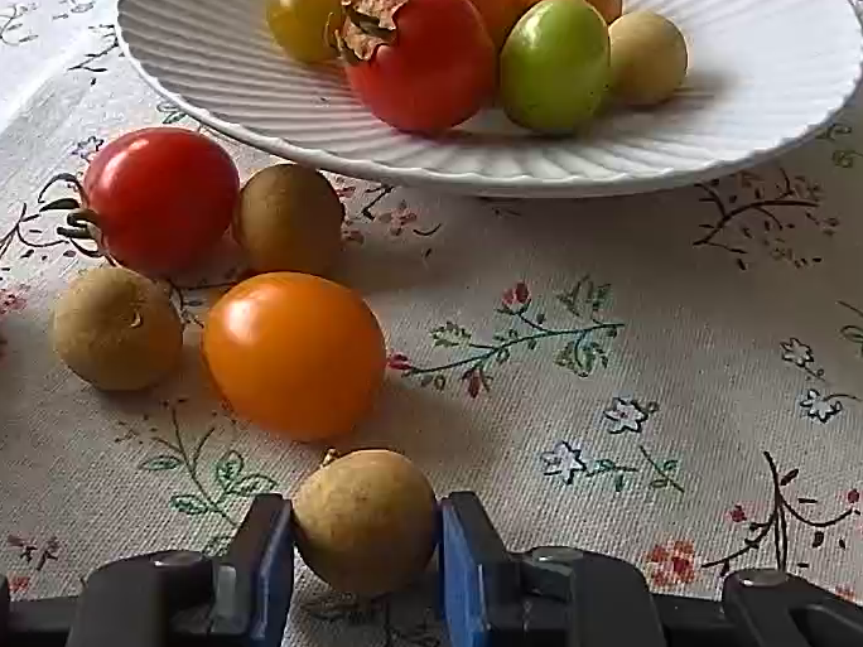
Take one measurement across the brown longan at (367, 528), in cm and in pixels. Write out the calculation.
Real size ≈ 2.3 cm
Edge pixels: (353, 452), (381, 596)
Size in pixels = √((381 - 353)² + (596 - 452)²) = 147 px
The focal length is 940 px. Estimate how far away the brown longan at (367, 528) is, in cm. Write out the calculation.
Depth = focal length · real size / size in pixels = 940 · 2.3 / 147 = 14.7 cm
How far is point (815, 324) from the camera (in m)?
0.209
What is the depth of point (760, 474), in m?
0.180
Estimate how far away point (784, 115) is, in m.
0.204
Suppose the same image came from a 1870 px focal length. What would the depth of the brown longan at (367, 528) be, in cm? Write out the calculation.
Depth = focal length · real size / size in pixels = 1870 · 2.3 / 147 = 29.3 cm
